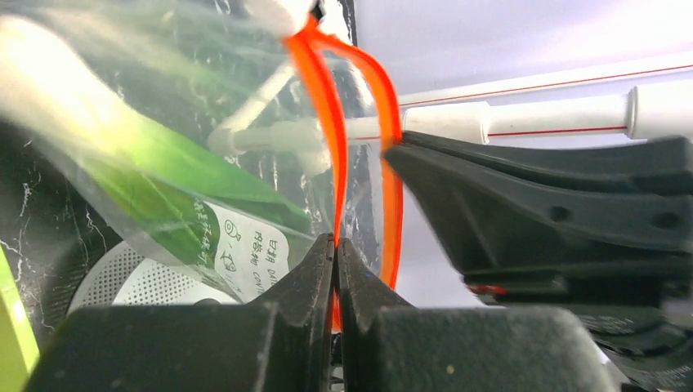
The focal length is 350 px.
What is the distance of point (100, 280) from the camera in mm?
331

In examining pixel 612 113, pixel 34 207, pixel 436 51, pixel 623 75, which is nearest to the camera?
pixel 612 113

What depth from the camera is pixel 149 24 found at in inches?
11.33

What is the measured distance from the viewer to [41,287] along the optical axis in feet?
0.971

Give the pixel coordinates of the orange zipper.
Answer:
(323, 90)

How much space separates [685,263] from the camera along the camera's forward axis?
0.415 feet

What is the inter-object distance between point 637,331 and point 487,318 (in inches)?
7.37

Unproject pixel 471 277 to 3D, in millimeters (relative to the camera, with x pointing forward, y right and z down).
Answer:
(187, 70, 41)

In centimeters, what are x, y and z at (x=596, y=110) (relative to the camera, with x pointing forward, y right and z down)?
(23.9, 17.6, -6.1)

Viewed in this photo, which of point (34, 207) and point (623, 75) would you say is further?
point (623, 75)

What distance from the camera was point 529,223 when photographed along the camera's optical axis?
0.512 feet

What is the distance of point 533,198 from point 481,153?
30mm

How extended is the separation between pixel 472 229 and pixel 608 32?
0.642 meters

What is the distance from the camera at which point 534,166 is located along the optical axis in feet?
0.517

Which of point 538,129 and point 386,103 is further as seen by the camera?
point 538,129

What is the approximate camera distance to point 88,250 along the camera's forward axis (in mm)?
326

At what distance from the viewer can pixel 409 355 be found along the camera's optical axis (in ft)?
0.099

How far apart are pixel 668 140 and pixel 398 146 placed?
111 millimetres
